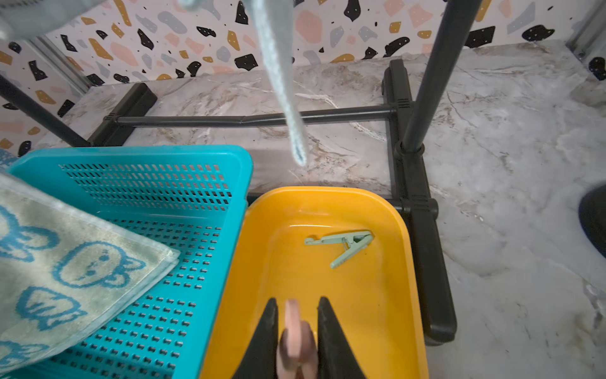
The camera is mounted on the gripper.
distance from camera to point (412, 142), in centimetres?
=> Close to 25.4cm.
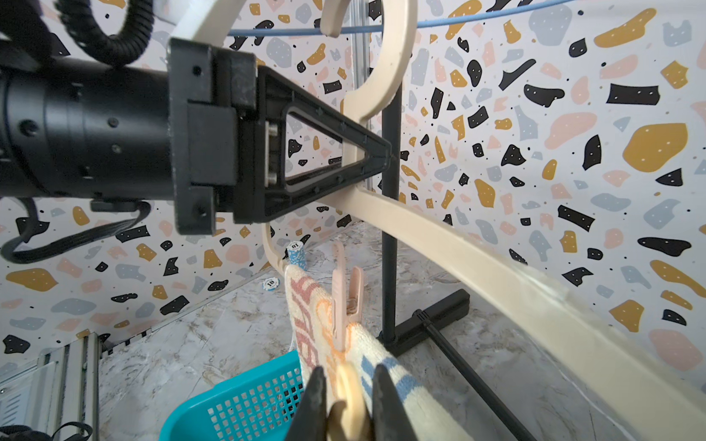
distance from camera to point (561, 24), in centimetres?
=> Close to 42.1cm.
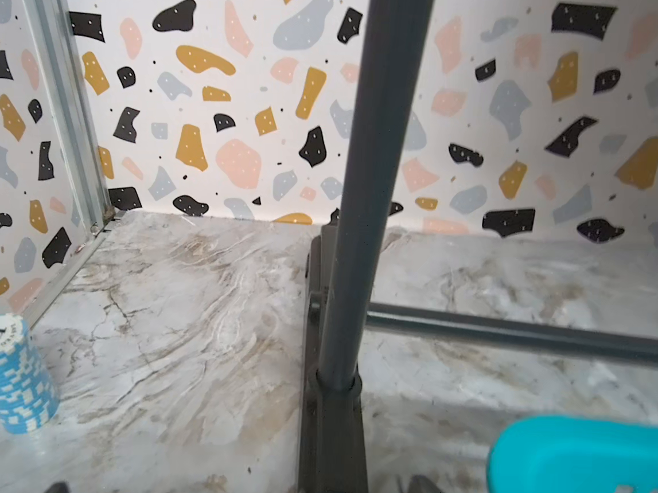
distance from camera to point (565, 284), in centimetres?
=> Close to 44.8cm.
